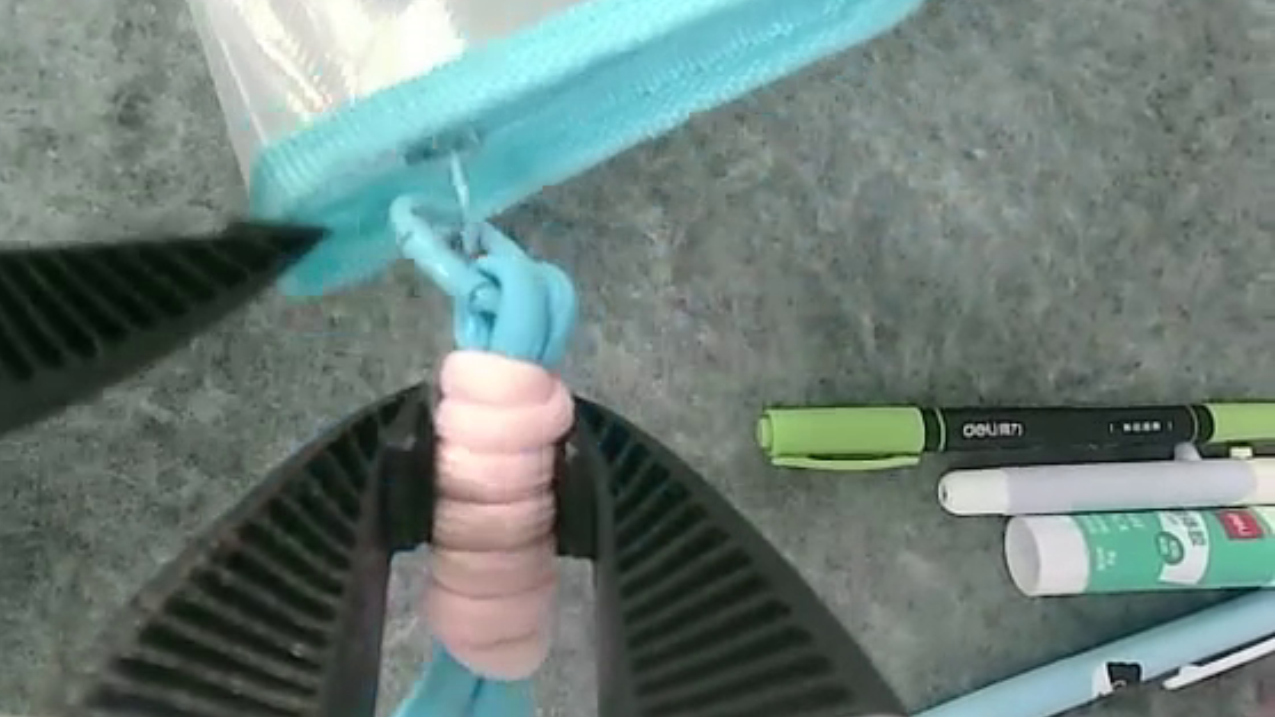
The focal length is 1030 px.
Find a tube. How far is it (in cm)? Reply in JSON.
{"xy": [1138, 553], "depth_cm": 26.0}
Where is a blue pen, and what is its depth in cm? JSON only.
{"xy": [1095, 672], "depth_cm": 26.6}
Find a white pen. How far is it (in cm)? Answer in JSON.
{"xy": [1104, 489], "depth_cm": 26.7}
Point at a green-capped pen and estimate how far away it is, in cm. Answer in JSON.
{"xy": [1001, 436], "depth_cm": 26.5}
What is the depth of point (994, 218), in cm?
27.3
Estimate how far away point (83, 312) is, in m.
0.141
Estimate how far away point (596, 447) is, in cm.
12.5
